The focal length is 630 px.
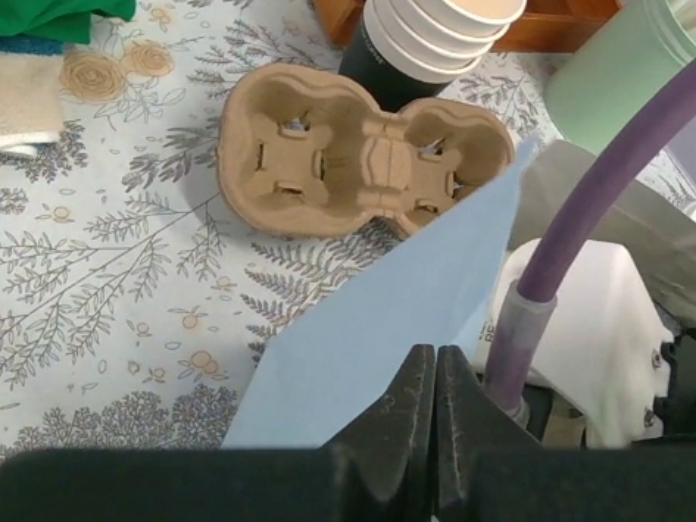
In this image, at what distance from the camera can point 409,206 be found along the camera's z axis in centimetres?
47.8

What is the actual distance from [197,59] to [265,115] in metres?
0.08

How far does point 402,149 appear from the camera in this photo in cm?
43.3

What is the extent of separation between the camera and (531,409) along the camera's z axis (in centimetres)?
15.6

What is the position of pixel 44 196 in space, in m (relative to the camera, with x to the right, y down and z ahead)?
(-0.174, -0.038, 0.401)

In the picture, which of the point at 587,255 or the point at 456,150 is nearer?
the point at 587,255

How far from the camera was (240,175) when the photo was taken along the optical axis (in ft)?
1.31

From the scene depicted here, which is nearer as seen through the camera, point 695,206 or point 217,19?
point 217,19

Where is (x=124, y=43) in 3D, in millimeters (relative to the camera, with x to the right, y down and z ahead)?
(-149, -149, 461)

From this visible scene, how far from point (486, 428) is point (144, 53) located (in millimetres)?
439

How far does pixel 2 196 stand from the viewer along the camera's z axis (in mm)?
393

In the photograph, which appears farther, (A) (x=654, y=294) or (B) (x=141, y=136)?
(B) (x=141, y=136)

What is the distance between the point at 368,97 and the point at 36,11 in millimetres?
189

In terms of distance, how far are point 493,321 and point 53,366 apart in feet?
0.94

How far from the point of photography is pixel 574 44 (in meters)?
0.65

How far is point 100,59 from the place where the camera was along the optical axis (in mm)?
449

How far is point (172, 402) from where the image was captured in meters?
0.38

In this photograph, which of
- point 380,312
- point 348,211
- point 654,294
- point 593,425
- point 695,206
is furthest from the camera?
point 695,206

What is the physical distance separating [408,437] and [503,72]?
1.898ft

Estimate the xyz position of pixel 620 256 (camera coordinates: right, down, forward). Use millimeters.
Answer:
(79, -1, 173)

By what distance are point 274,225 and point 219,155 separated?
0.05 metres

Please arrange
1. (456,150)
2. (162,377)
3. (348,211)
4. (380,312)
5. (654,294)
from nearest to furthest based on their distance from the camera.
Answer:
(380,312)
(654,294)
(162,377)
(348,211)
(456,150)

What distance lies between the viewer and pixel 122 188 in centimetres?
42.0
